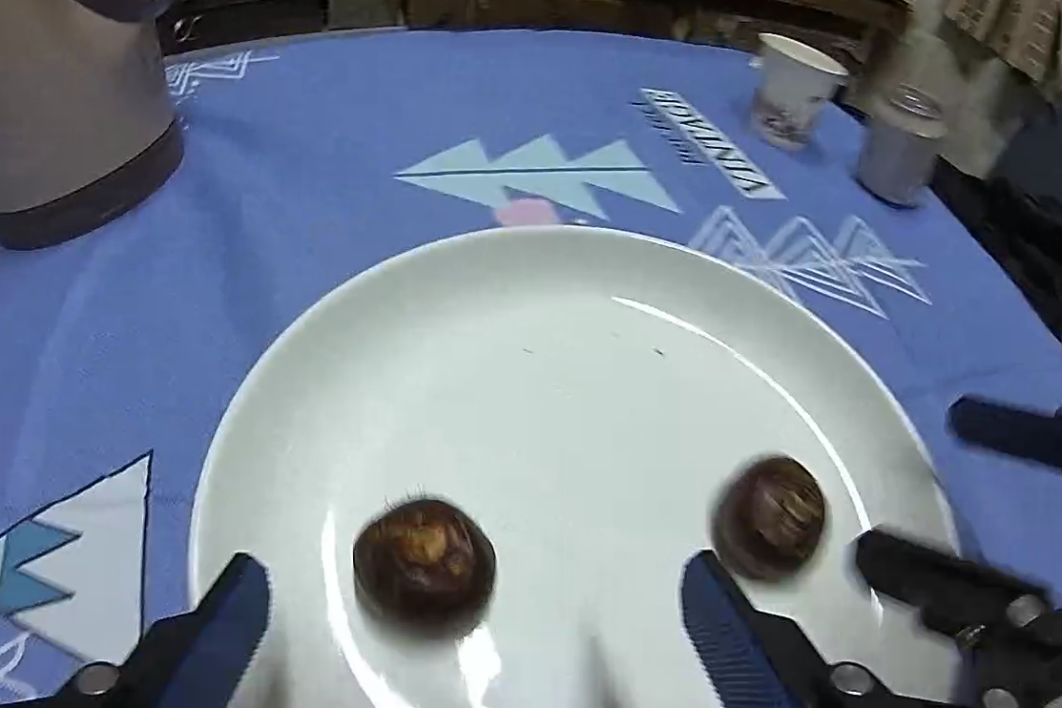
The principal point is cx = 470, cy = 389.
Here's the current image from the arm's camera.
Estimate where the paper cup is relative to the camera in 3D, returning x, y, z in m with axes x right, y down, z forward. (0.249, -0.247, 0.354)
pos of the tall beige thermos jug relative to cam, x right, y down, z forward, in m (-0.229, -0.152, 0.261)
